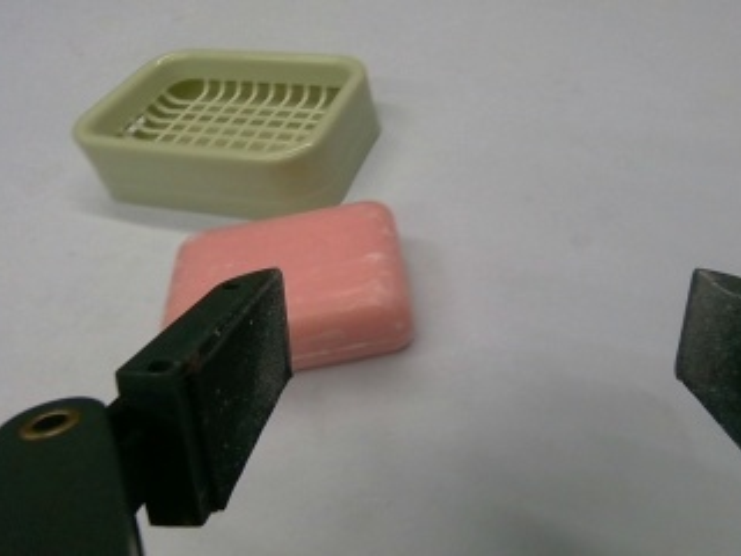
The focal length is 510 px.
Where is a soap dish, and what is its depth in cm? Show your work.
Position in the image: (232, 133)
Opposite edges: (75, 128), (373, 139)
Span in the image = √((373 - 75)² + (139 - 128)²) = 298 px
Physical span ≈ 13.1 cm
Depth = focal length × physical span / span in the image = 510 × 13.1 / 298 = 22.4 cm
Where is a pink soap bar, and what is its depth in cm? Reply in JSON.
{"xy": [332, 249], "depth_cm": 16.4}
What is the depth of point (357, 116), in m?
0.230
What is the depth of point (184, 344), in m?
0.070
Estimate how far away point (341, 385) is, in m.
0.166
